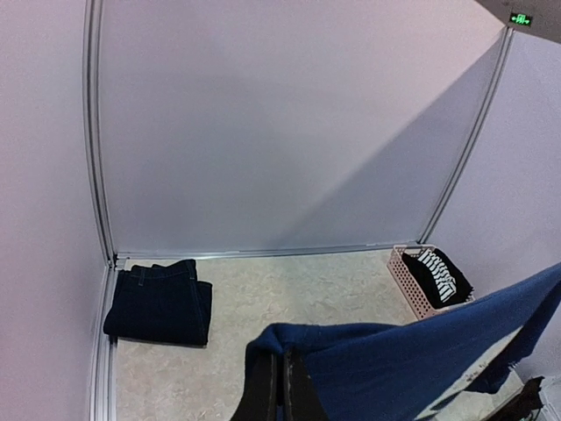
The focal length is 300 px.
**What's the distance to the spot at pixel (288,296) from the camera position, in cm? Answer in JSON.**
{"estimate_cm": 81.0}

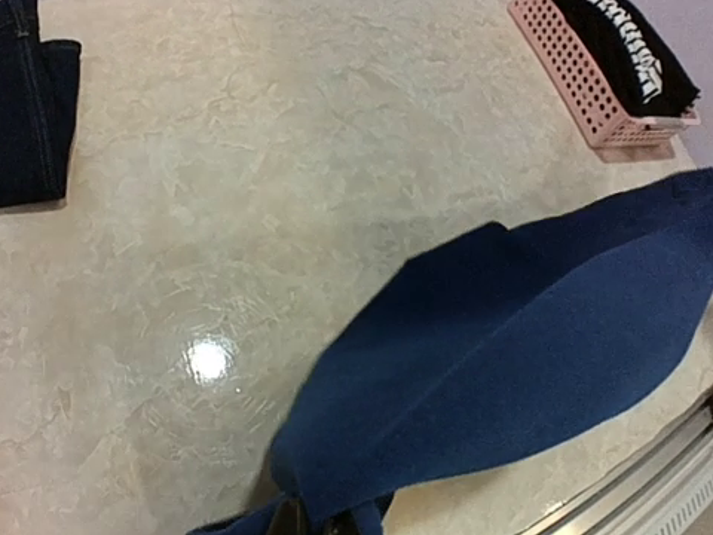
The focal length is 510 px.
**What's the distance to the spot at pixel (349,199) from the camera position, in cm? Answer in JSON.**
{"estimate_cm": 47.5}

